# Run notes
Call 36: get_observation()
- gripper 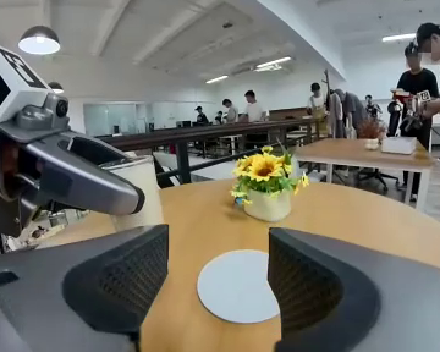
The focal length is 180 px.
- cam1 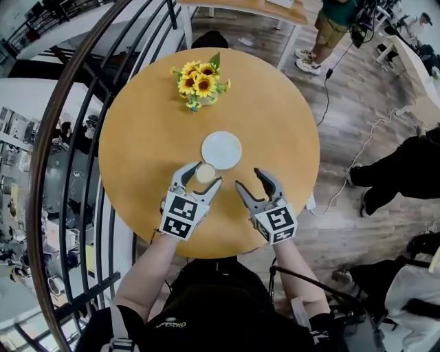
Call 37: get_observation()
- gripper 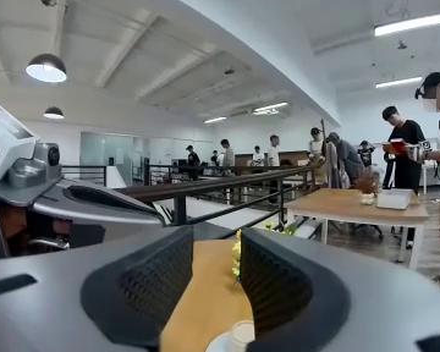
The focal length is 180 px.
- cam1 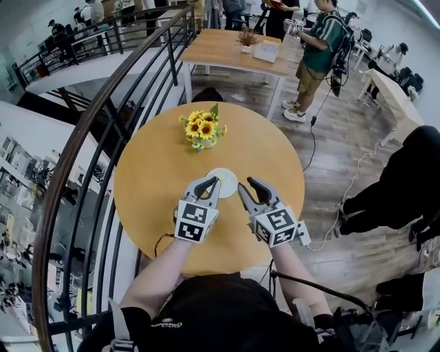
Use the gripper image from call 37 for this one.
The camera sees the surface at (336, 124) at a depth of 4.70 m.
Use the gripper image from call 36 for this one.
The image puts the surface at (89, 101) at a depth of 4.85 m.
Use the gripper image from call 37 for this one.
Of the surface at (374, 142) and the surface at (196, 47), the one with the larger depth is the surface at (374, 142).
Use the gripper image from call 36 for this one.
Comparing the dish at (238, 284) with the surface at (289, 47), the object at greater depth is the surface at (289, 47).
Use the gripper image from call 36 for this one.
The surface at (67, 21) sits 2.53 m from the camera.
